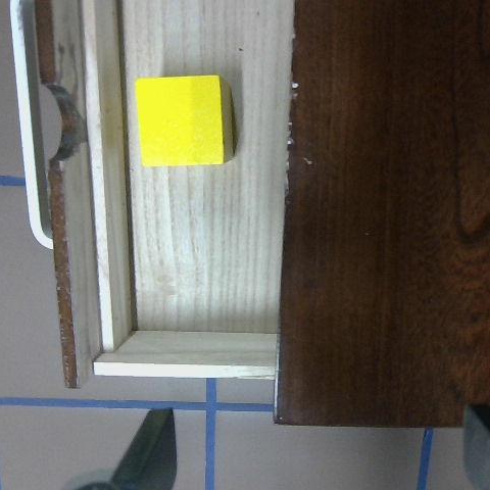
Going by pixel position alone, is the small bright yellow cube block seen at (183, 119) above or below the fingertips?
above

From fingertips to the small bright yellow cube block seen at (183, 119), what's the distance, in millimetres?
~186 millimeters

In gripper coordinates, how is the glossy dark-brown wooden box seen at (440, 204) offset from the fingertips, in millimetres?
71 millimeters to the right; 69 millimeters up; 97 millimeters forward

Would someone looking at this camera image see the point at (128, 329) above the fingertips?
yes

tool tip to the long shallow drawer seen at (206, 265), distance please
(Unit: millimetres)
~201 millimeters

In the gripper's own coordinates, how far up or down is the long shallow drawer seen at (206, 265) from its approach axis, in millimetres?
22 millimeters up

